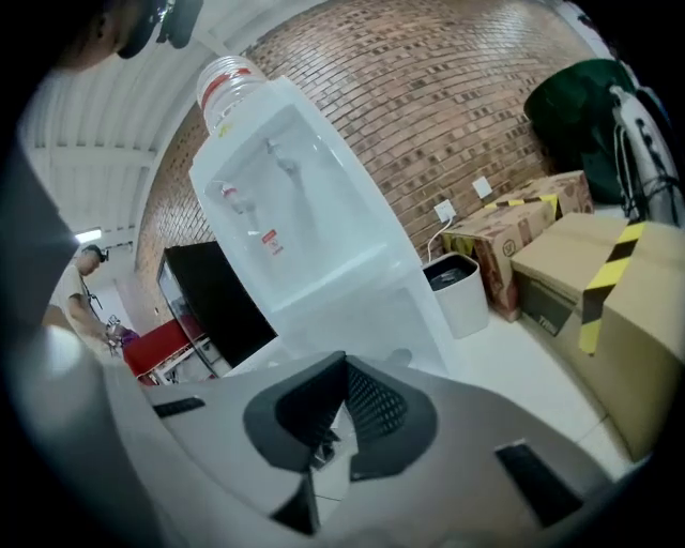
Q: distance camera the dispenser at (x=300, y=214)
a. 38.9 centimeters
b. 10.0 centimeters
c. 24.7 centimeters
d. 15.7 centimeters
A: c.
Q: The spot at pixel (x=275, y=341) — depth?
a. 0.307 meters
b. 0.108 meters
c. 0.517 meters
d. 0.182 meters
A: a.
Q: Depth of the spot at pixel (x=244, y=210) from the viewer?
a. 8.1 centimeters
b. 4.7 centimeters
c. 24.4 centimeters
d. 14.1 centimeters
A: c.
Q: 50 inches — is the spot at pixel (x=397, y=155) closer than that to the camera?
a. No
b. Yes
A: b.
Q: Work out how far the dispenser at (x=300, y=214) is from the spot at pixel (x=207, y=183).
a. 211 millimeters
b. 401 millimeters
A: a.
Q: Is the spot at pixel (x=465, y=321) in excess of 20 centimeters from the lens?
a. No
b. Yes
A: b.
